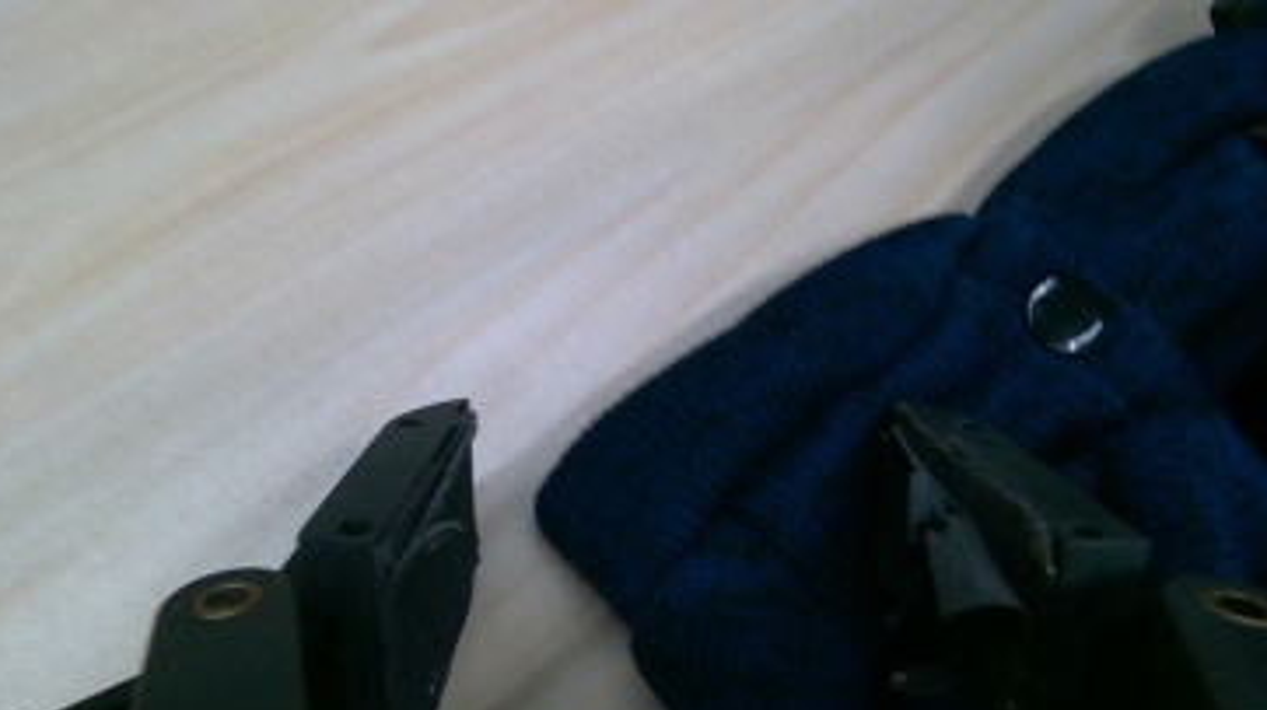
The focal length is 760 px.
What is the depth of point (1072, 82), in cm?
15.6
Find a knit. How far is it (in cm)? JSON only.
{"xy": [782, 508], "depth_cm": 9.2}
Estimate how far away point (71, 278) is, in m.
0.117
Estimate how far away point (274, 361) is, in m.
0.117
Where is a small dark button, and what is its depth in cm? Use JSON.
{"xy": [1072, 316], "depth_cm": 10.2}
